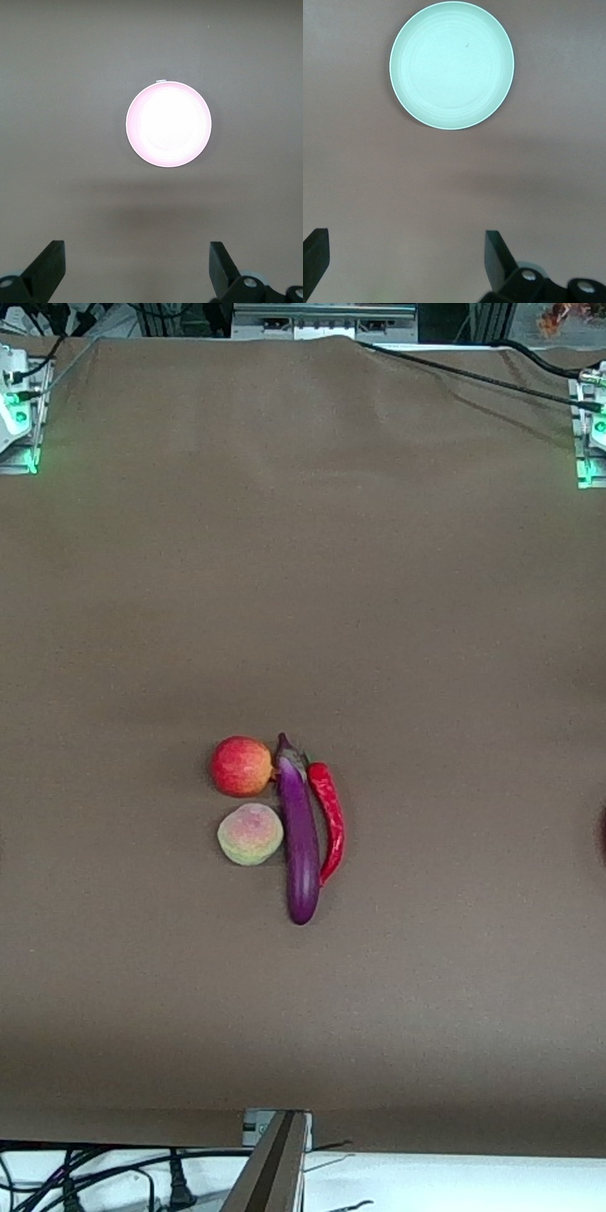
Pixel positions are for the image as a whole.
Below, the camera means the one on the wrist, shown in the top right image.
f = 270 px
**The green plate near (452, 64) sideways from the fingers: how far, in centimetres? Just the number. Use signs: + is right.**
6.2

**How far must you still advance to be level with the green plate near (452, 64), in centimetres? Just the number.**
35.4

